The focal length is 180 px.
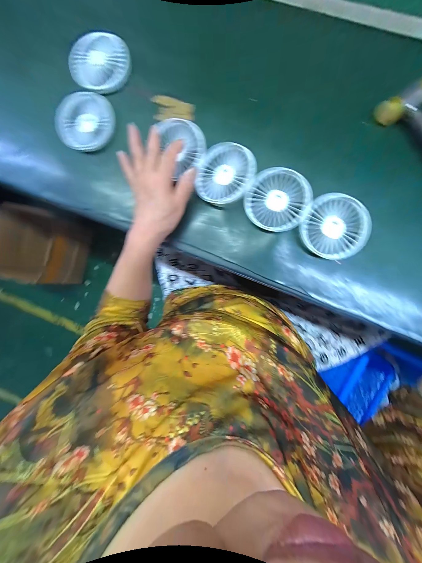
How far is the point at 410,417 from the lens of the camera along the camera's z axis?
24.4cm

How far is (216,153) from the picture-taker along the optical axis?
10.90 inches

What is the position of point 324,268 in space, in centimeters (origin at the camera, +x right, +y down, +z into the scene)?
(17.6, -2.0, 27.8)

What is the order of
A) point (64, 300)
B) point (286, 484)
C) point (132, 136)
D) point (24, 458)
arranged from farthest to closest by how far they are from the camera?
point (64, 300)
point (132, 136)
point (286, 484)
point (24, 458)

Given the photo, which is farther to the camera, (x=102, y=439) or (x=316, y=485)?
(x=316, y=485)

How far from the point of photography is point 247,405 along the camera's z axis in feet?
0.592

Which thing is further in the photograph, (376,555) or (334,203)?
(334,203)

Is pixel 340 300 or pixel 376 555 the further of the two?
pixel 340 300

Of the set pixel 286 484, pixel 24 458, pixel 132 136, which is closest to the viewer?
pixel 24 458

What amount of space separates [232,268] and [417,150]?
0.987 feet

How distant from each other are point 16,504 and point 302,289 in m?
0.327

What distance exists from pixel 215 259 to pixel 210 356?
0.148 m

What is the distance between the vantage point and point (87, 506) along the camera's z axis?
0.348ft

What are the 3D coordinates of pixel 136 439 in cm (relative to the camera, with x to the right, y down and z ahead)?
(-5.7, 12.2, 13.8)

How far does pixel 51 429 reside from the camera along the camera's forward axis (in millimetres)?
126

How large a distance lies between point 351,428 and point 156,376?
22.3cm

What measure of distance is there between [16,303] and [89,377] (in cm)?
147.0

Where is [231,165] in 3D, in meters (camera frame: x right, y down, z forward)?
(0.030, -0.175, 0.271)

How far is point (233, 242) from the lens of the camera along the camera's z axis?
0.297 metres

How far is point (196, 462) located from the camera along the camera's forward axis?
133 millimetres

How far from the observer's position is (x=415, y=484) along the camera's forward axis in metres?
0.181

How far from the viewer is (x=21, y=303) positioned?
1.130 meters

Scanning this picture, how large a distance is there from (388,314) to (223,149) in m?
0.348
